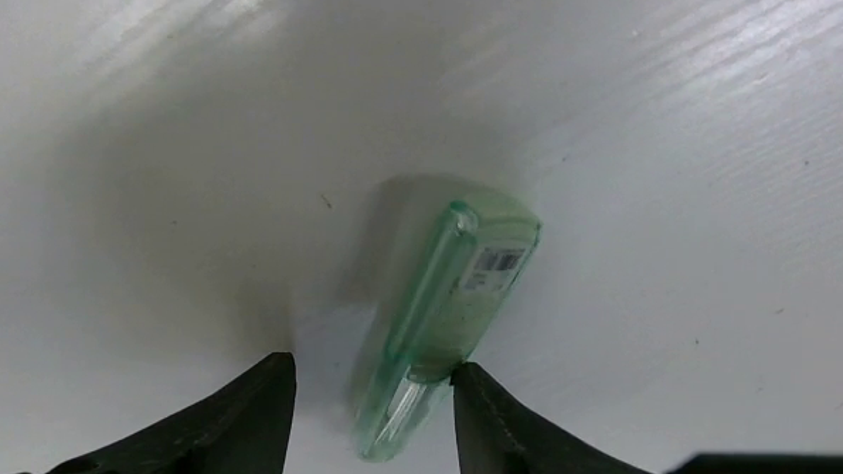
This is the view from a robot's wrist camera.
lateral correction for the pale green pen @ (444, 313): Right by 18mm.
